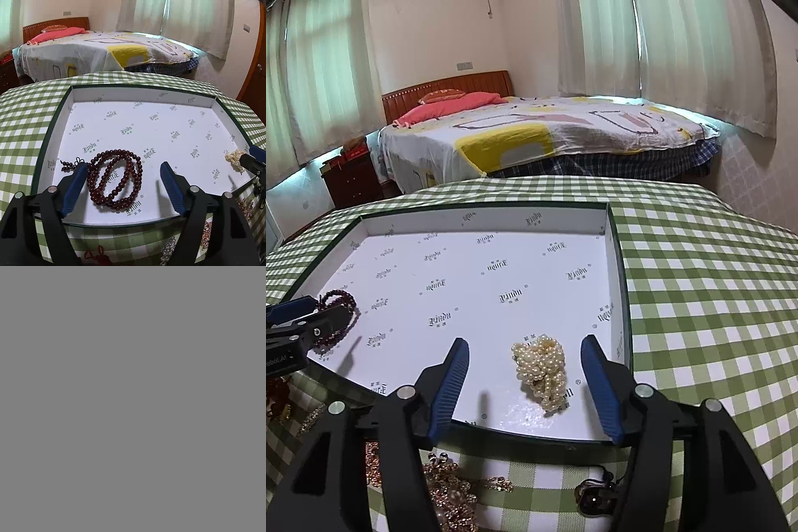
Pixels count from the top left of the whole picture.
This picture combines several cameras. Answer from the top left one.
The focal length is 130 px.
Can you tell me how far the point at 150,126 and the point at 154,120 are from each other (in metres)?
0.018

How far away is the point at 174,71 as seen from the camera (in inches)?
34.56

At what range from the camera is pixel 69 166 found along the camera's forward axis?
132 mm

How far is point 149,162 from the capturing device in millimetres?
154

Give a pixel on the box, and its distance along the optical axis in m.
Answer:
[214, 101], 0.265 m

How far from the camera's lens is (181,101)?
256 millimetres

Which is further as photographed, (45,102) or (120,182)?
(45,102)

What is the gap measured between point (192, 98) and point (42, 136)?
303mm

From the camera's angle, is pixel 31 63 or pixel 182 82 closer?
pixel 182 82

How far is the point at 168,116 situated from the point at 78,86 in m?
0.172

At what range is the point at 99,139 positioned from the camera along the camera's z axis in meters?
0.167

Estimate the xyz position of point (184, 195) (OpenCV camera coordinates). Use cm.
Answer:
(3.4, 4.0, 7.0)

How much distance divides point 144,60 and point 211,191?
52.8 cm

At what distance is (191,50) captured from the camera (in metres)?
1.221

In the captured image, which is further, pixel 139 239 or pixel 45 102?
pixel 45 102

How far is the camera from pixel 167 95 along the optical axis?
24.4cm

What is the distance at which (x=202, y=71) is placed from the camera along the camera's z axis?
4.348 feet

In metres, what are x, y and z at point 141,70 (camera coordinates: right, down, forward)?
(0.041, -0.274, 0.504)
